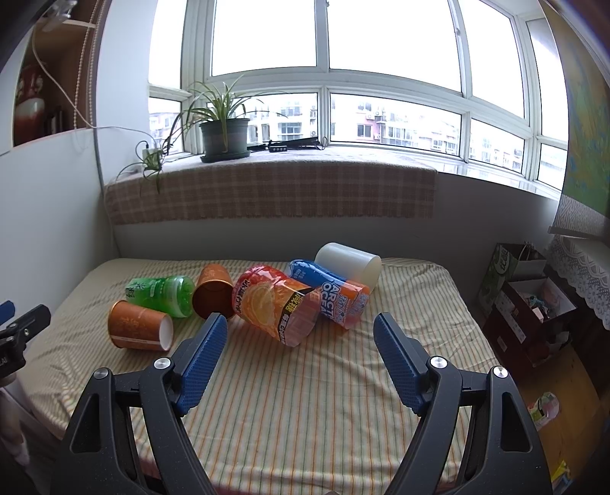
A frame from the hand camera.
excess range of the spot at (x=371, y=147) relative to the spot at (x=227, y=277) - 0.817 m.
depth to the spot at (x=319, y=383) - 0.245 m.
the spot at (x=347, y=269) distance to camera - 0.347 m.
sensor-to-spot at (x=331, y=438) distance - 0.181 m.
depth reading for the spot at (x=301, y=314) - 0.273 m.
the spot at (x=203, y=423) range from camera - 0.189 m.
